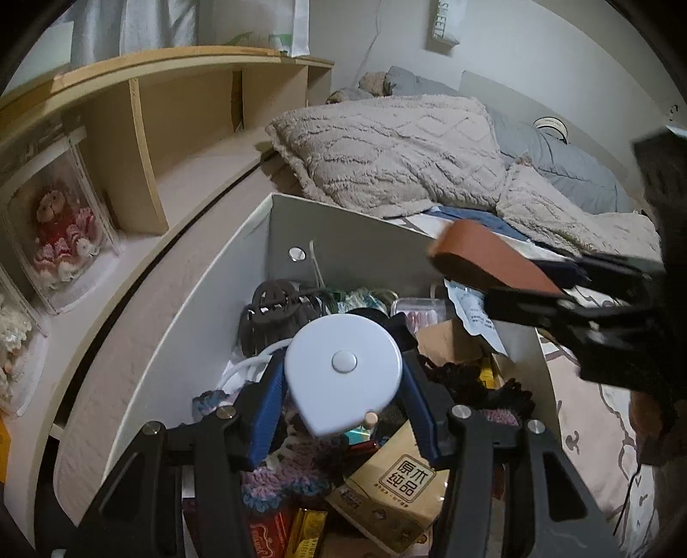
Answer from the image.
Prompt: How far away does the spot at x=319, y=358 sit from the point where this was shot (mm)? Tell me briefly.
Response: Close to 108 millimeters.

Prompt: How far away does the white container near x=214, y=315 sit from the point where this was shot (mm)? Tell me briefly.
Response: Close to 175 millimeters.

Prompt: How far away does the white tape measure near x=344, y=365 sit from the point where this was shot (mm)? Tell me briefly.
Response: Close to 106 millimeters.

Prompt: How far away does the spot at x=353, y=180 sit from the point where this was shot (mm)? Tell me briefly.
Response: Close to 411 millimeters.

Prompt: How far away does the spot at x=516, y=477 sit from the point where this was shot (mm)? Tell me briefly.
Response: Close to 51 millimeters.

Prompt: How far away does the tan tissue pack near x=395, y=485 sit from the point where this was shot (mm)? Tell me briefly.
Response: Close to 108 millimeters.

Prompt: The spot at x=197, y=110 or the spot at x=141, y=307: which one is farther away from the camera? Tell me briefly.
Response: I think the spot at x=197, y=110.

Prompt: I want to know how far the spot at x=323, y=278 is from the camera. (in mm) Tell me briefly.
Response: 288 millimeters or so.

